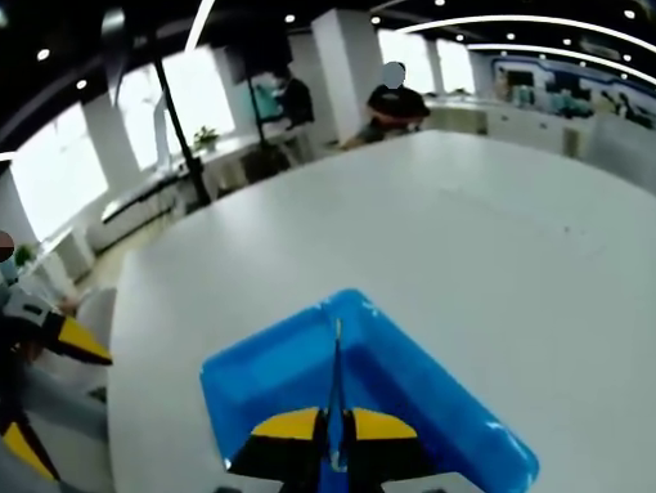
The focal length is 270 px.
Along the camera's viewing axis, the container located at (x=450, y=412) is 11.5 cm out.
Measured point to point, the container located at (x=450, y=412) and point (x=178, y=97) are 435.3 cm apart.
Going straight from point (x=117, y=153) to point (x=154, y=306) covers 406.2 cm.
The camera sees point (x=178, y=97) at a depth of 307.4 cm.
